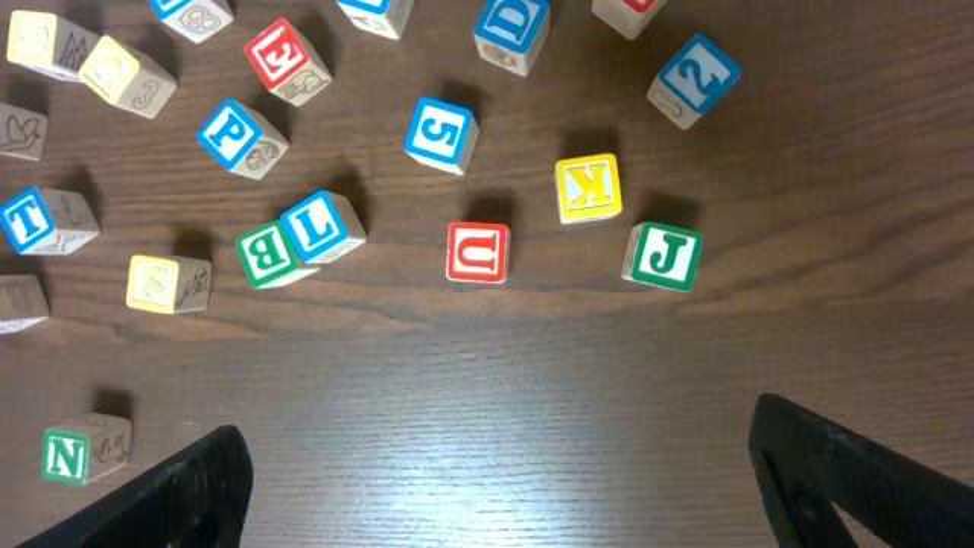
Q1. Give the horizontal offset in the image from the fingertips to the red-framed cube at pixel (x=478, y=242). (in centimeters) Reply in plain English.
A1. Just about 0.3 cm left.

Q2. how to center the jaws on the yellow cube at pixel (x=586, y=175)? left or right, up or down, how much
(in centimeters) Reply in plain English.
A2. The offset is 5.1 cm right and 1.2 cm up.

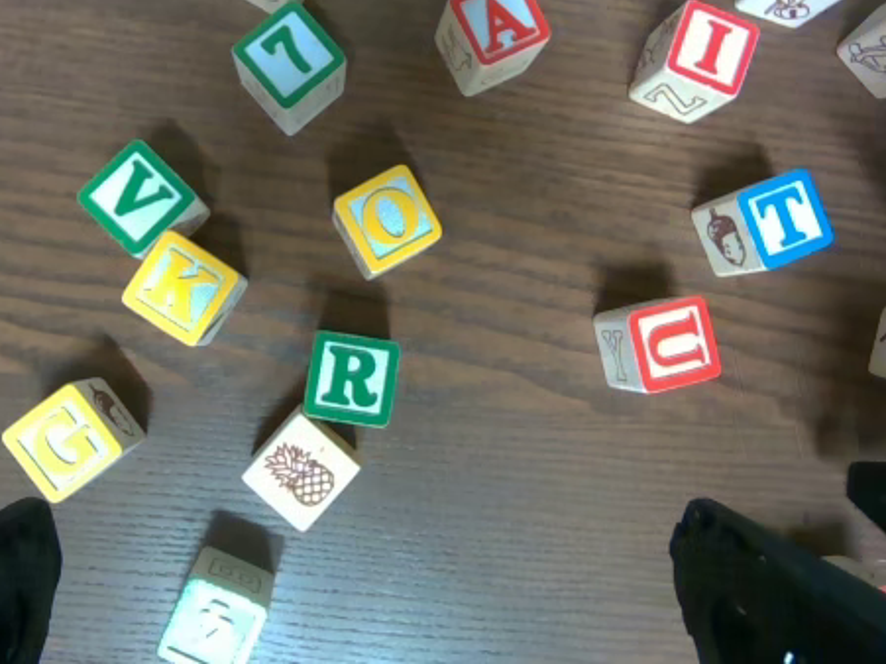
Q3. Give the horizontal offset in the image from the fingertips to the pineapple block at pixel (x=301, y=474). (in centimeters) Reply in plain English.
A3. Just about 1.9 cm left.

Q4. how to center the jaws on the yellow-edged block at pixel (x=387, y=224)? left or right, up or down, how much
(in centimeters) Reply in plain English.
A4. The offset is 1.0 cm right and 0.1 cm up.

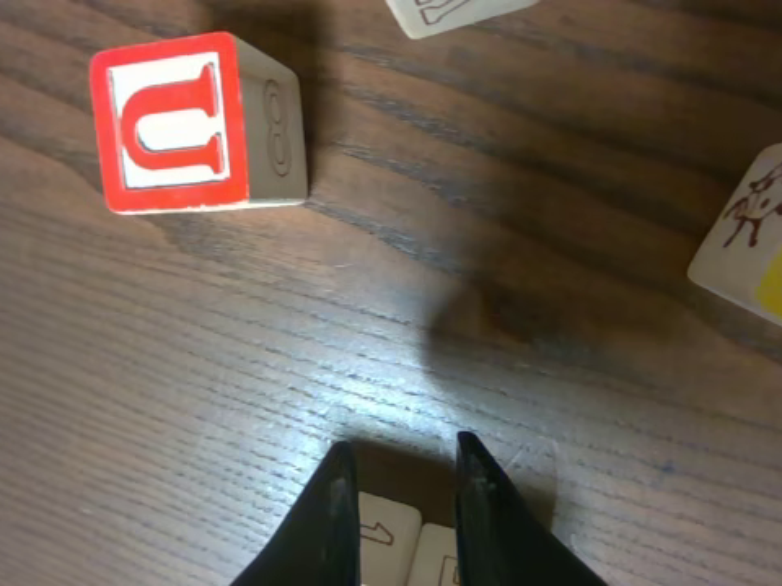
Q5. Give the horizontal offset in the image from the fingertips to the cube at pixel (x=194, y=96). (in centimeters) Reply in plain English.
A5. Just about 3.5 cm left.

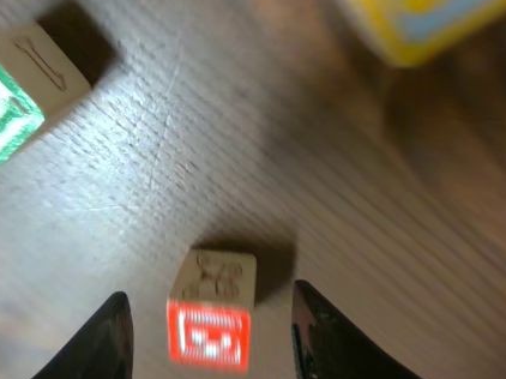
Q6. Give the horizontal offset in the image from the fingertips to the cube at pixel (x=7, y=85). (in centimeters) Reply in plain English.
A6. Just about 5.3 cm left.

